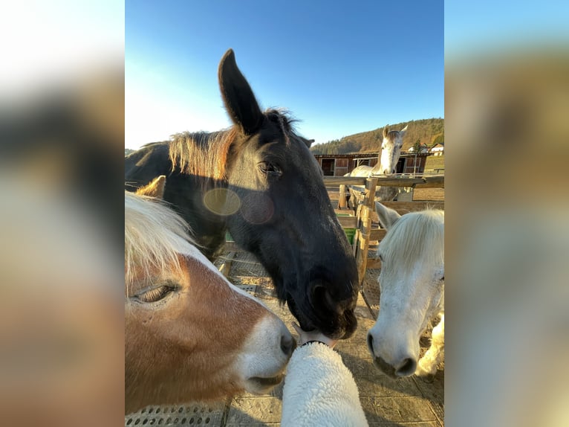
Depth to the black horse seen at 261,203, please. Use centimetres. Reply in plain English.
The estimated depth of the black horse seen at 261,203 from the camera is 91.6 centimetres.
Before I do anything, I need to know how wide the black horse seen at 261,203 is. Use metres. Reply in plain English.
The black horse seen at 261,203 is approximately 0.491 metres in width.
